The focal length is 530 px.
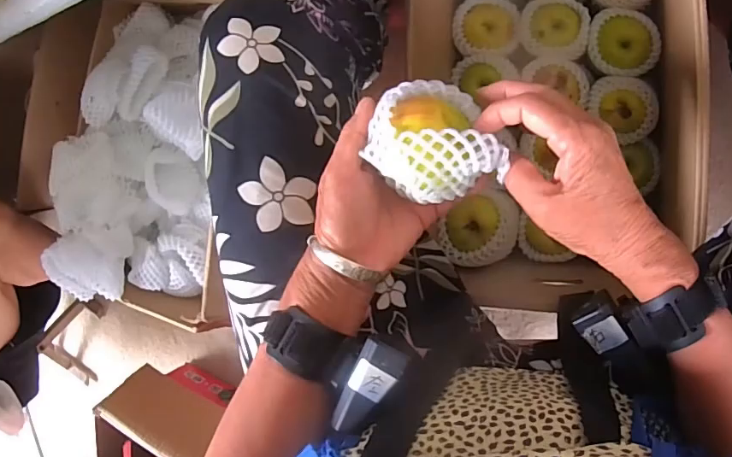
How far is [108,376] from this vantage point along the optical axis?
104.4cm

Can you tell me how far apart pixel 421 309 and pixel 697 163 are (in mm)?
266

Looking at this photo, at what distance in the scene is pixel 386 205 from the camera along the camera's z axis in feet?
1.115

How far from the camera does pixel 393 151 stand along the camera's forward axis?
30.1cm

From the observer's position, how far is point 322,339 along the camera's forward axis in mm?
319

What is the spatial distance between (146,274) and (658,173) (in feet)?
2.134

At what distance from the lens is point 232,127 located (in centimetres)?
33.0

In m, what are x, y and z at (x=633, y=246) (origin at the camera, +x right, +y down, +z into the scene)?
(0.147, 0.009, 0.264)

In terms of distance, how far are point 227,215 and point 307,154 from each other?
2.66 inches

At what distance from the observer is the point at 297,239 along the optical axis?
0.343 m

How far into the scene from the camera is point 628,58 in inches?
20.02

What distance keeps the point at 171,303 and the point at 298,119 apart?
1.349 ft

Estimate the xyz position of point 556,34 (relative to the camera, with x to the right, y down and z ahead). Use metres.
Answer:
(0.203, -0.220, 0.530)

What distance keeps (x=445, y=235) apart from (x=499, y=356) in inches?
7.17

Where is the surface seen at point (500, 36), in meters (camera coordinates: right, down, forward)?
(0.146, -0.223, 0.562)

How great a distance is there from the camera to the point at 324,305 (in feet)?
1.041

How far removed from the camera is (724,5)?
19.00 inches

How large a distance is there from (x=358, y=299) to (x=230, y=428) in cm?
11.7
